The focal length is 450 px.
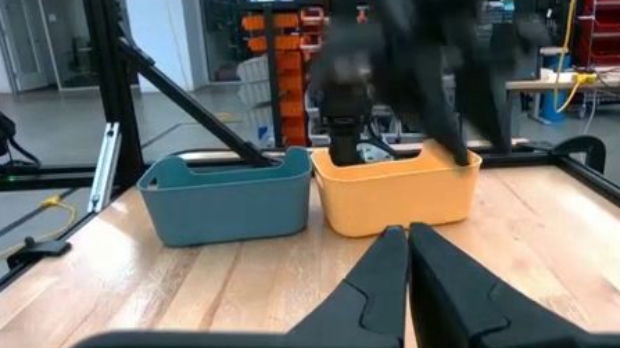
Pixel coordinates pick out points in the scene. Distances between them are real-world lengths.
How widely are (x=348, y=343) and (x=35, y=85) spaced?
647.4 centimetres

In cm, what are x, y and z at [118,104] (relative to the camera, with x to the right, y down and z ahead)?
(-30.2, -11.1, 74.8)

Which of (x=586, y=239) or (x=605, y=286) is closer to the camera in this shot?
(x=605, y=286)

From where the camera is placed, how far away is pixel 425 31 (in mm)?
296

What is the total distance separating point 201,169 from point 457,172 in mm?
446

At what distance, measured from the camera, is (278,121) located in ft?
9.48

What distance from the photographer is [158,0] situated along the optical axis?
16.807 ft

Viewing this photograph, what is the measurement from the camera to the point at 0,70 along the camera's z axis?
17.778 ft

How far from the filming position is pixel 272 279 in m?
0.47

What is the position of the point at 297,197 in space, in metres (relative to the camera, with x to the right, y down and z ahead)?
(-0.013, 0.028, 0.536)

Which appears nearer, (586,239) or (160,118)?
(586,239)

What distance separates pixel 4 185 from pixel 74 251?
37.9 centimetres

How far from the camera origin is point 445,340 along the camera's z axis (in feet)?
0.24

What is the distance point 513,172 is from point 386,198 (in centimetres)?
30.9

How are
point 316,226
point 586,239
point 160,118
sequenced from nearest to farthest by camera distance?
1. point 586,239
2. point 316,226
3. point 160,118

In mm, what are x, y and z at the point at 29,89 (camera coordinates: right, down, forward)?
(-3262, -998, 5595)

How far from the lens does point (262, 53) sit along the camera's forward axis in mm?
2880

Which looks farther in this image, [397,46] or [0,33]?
[0,33]

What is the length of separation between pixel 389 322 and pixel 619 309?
410mm

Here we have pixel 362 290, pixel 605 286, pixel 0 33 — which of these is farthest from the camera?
pixel 0 33

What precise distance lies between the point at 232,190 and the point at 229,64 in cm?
497.3

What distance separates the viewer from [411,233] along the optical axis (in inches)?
3.82

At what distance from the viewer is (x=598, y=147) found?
71.4 cm
